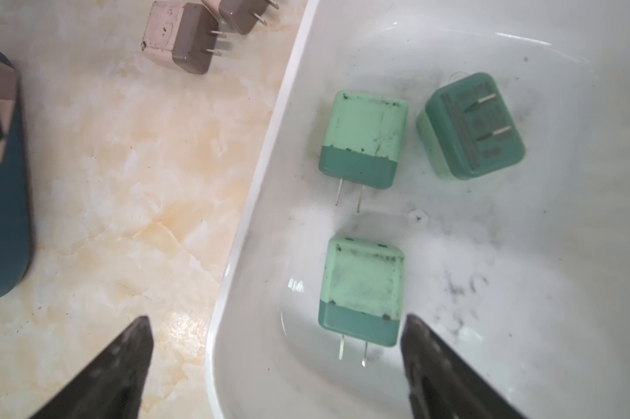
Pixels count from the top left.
### Would turning the camera left swing it toward or away from the green plug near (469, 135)?
away from

### If I tell the robot to shift its gripper leftward in the camera frame, will that help it reach the green plug?
no

### The white plastic tub near (553, 251) sits toward which compass direction, west or east, if this photo was taken with the camera level and looking north?
east

